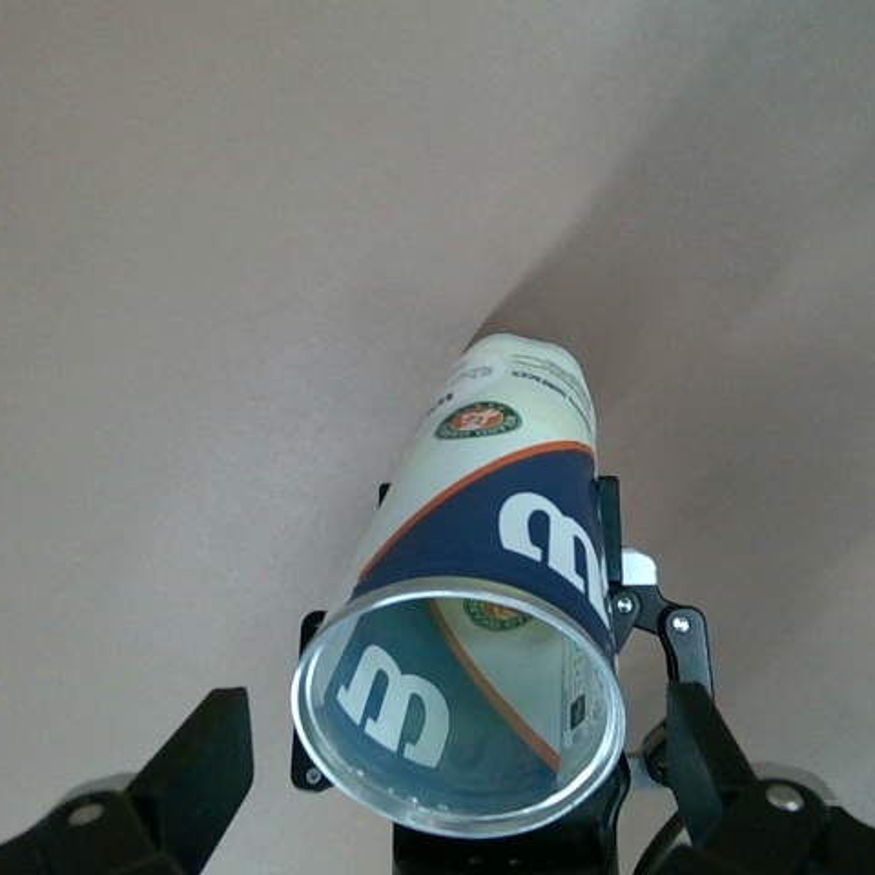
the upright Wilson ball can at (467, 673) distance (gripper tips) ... 2.1in
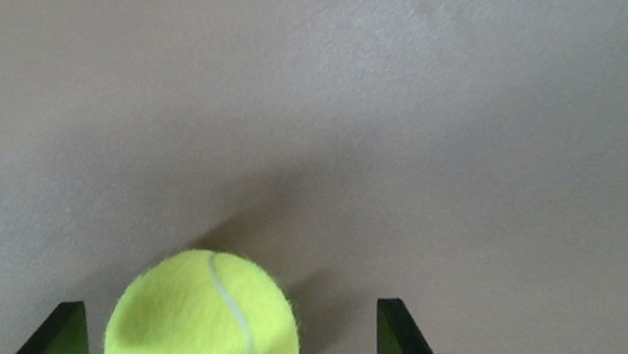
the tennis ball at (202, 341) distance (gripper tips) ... 0.6in
